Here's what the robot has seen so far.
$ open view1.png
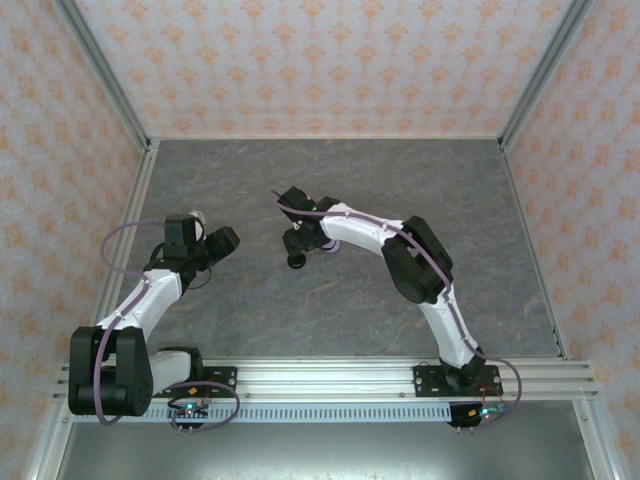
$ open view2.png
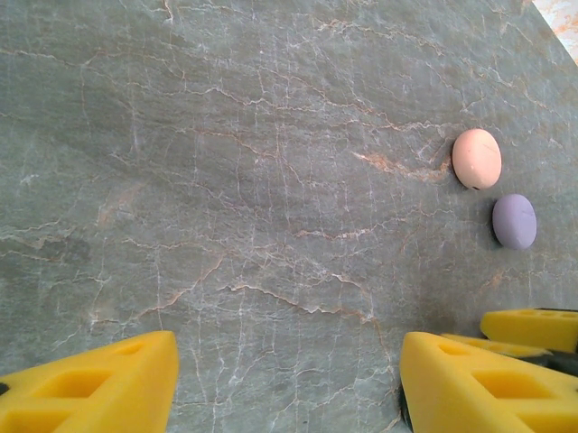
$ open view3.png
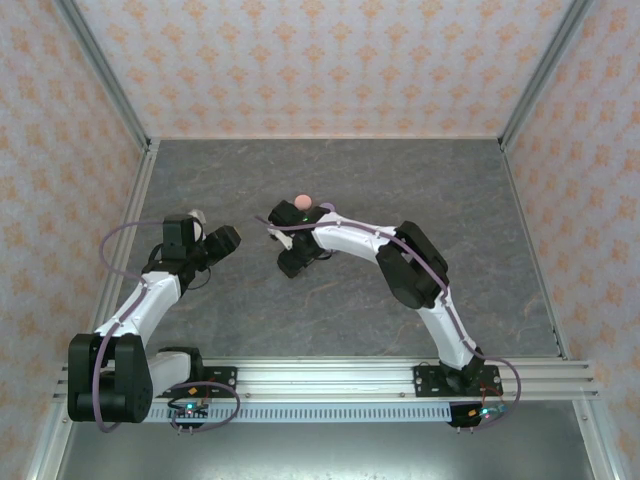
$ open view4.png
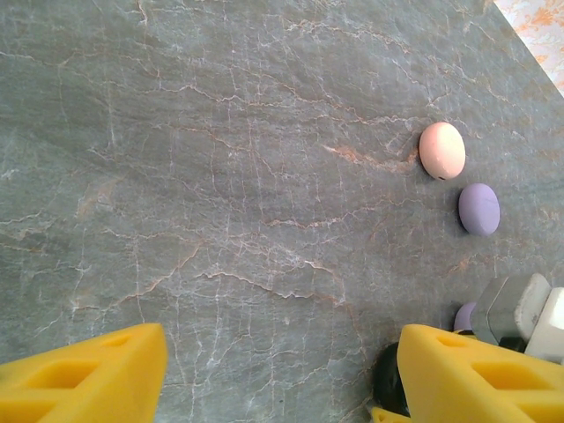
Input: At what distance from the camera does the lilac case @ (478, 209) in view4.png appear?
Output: 308 mm
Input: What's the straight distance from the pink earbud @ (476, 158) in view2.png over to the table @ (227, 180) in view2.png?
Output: 203 mm
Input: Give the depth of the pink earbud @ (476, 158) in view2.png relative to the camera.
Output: 273 mm
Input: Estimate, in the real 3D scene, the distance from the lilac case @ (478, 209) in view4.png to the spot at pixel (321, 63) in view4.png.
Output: 192 mm
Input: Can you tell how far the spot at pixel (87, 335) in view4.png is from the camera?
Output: 145 mm
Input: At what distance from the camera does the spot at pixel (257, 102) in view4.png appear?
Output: 208 mm
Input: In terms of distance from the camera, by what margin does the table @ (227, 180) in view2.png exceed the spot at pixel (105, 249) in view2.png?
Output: 33 mm
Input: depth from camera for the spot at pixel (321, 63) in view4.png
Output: 242 mm
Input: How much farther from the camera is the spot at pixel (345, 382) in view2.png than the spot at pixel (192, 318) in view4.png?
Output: 34 mm
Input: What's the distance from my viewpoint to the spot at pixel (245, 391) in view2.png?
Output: 171 mm
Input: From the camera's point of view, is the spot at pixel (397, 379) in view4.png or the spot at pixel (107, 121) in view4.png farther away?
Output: the spot at pixel (397, 379) in view4.png
